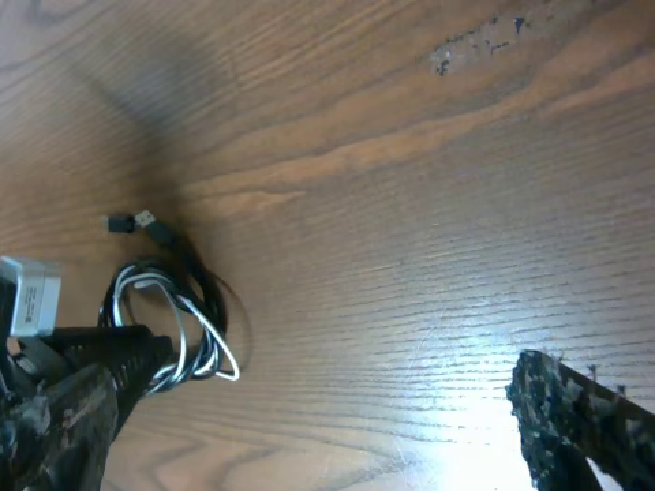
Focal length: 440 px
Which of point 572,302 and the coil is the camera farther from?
coil
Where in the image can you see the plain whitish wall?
Not in view
